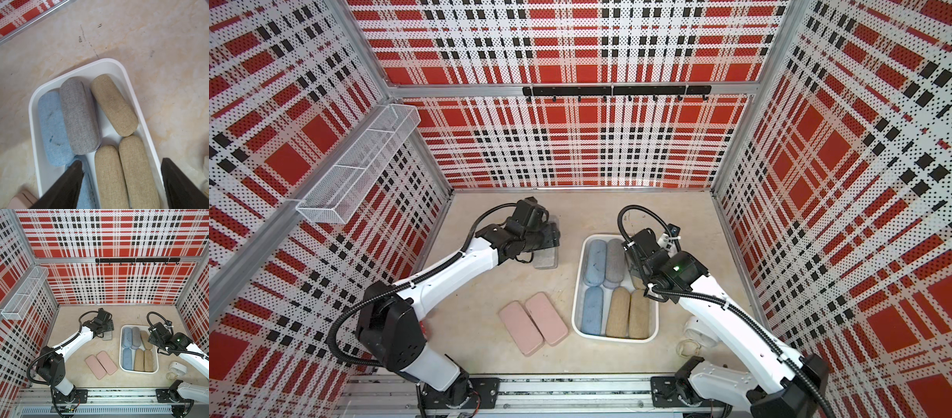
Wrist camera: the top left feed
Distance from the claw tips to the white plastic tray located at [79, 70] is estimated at 0.244 m.
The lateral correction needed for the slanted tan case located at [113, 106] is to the left.
